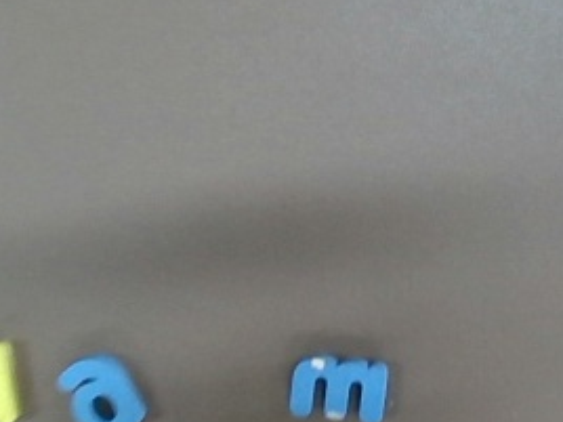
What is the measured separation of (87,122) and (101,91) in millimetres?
13

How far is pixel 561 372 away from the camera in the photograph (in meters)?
0.306

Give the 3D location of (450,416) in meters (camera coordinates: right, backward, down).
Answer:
(0.067, -0.314, 0.082)

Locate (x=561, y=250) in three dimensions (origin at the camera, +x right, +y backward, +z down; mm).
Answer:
(107, -300, 15)

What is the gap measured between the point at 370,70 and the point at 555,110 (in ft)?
0.231

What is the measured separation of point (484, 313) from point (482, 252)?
0.024 meters

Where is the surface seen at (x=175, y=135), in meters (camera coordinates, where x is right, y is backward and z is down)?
(-0.039, -0.316, -0.028)

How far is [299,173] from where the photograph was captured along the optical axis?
311 mm

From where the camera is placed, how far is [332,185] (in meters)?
0.310

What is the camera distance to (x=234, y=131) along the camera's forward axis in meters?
0.313

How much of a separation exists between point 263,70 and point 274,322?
0.096 m

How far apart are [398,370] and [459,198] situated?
7.2 centimetres

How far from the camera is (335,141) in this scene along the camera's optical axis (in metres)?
0.308

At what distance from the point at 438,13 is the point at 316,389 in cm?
15.2

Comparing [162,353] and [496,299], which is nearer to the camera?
[496,299]

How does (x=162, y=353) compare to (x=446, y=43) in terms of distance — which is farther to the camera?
(x=162, y=353)

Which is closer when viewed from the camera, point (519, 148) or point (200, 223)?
point (519, 148)

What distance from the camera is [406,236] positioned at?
0.308 meters

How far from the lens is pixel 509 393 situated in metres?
0.310

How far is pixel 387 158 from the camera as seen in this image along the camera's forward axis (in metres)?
0.306

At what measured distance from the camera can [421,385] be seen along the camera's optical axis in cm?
31.5
